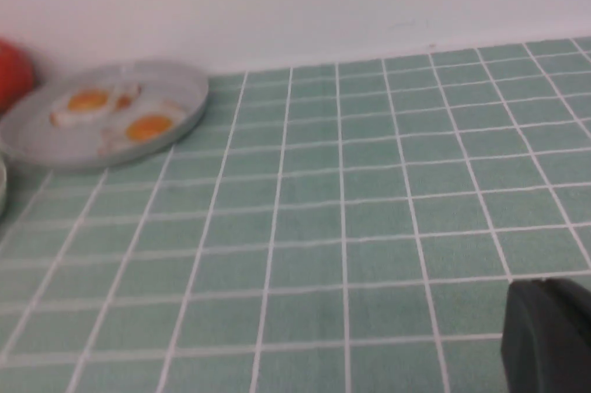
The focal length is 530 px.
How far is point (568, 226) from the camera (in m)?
0.341
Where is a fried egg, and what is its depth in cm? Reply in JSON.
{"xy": [86, 105], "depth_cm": 52.5}
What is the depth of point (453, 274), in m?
0.318
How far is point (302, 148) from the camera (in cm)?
44.5
